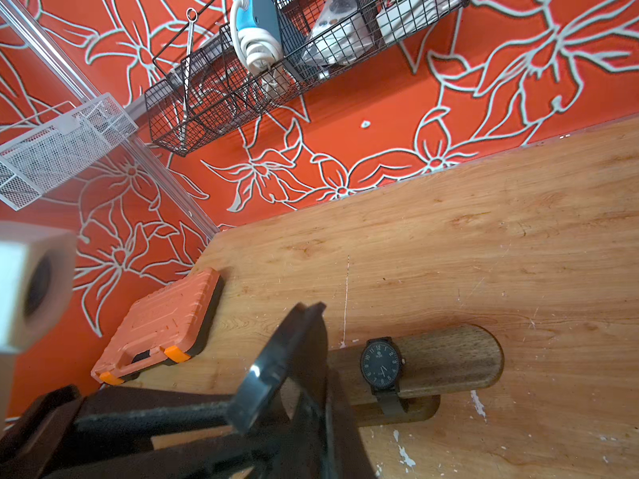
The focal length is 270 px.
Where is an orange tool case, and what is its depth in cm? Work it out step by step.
Location: (162, 331)
Edges: (97, 361), (217, 303)
Span in pixels = sqrt((217 - 97)**2 + (361 - 303)**2) = 133 px
Physical span ~ 24.1 cm
Depth = focal length * physical span / span in pixels = 270 * 24.1 / 133 = 48.9 cm
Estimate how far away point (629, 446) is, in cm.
20.2
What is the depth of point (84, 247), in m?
0.583
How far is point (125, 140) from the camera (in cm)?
64.9
